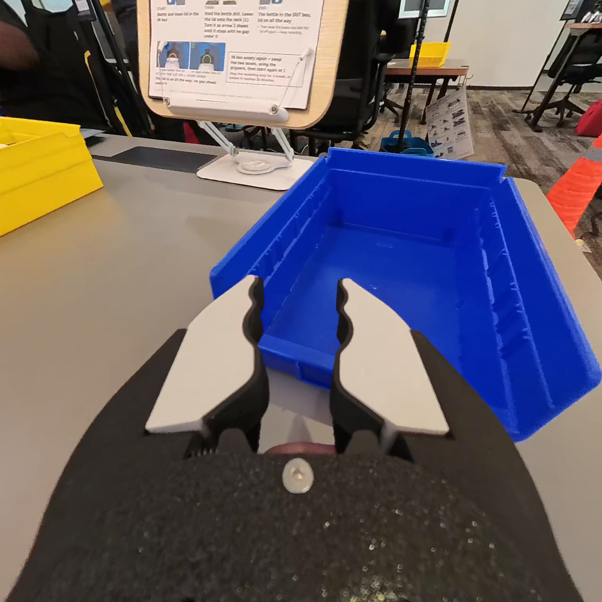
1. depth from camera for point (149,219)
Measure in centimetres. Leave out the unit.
41.9
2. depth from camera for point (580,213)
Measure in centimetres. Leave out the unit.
133.7
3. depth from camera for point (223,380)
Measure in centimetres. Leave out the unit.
7.2
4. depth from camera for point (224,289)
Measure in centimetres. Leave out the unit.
18.3
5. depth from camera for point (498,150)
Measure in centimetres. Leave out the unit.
254.0
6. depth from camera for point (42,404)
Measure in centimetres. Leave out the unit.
21.2
